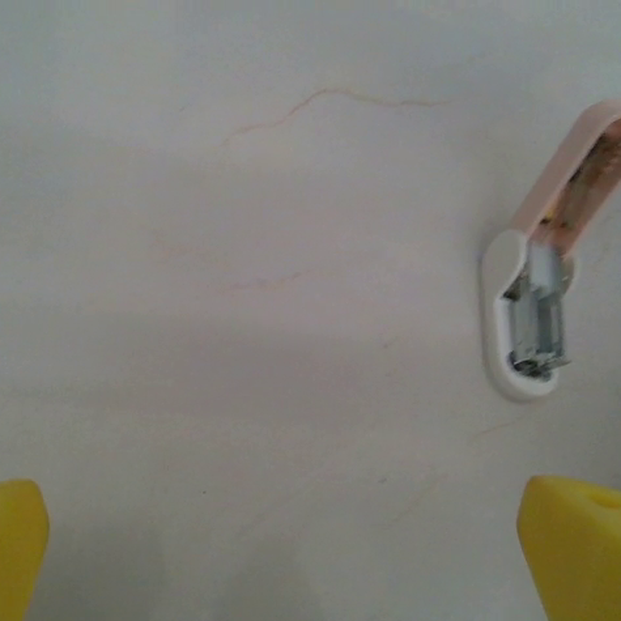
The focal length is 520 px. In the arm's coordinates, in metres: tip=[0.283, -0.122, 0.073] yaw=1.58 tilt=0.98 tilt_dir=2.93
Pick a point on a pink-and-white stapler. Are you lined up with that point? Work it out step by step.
Pink-and-white stapler: at (568, 196)
Spot straight below the gripper: (215, 534)
Error right in the picture ≈ 0.121 m
Error up in the picture ≈ 0.117 m
Picture right, in the arm's axes = (cos(yaw), sin(yaw)) = (cos(1.58), sin(1.58)) = (-0.009, 1.000)
Picture up, in the arm's axes = (-sin(yaw), cos(yaw)) = (-1.000, -0.009)
Move = error right × picture right + error up × picture up = 0.121 × (-0.009, 1.000) + 0.117 × (-1.000, -0.009) = (-0.118, 0.120) m
New position = tip + move = (0.283, -0.122) + (-0.118, 0.120) = (0.165, -0.002) m
Length of the move = √((-0.118)² + 0.120²) = 0.168 m
Lined up (within 0.02 m)? 0.168 ≥ 0.02, so no
